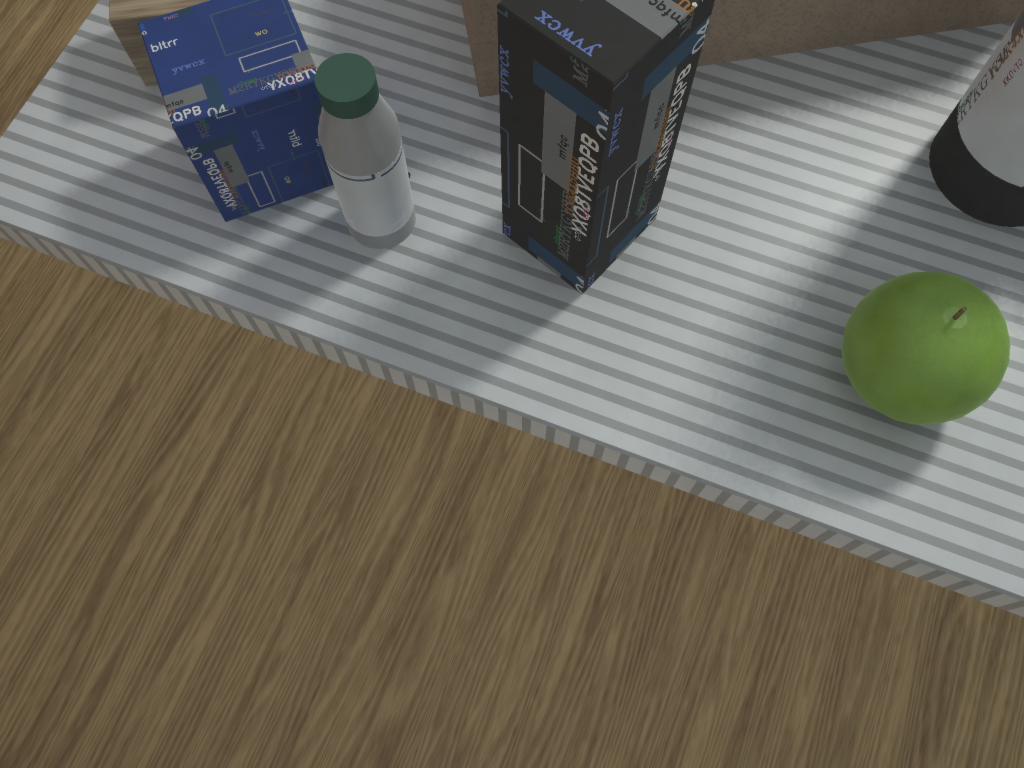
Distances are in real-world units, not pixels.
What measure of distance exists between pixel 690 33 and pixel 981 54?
325mm

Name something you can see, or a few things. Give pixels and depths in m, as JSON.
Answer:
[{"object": "box", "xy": [241, 100], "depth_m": 0.483}]

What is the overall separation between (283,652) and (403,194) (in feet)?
3.011

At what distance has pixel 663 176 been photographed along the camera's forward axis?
516 mm

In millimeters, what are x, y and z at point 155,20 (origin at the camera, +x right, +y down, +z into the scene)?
(-199, -203, 503)

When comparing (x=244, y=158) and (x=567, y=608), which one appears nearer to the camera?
(x=244, y=158)

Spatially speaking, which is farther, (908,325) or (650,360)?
(650,360)

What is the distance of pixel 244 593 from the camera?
1.289 m

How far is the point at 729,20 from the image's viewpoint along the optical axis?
57.2 cm

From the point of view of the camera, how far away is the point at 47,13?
1678mm

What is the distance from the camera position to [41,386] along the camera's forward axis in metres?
1.406

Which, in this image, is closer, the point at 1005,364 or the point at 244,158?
the point at 1005,364

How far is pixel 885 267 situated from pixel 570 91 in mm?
262

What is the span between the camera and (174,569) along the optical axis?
1.301 meters

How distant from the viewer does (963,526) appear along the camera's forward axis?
1.618ft

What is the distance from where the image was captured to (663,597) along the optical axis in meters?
1.284

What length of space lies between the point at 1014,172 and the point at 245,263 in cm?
45.6

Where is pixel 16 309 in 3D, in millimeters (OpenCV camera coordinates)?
(-799, -120, 1455)
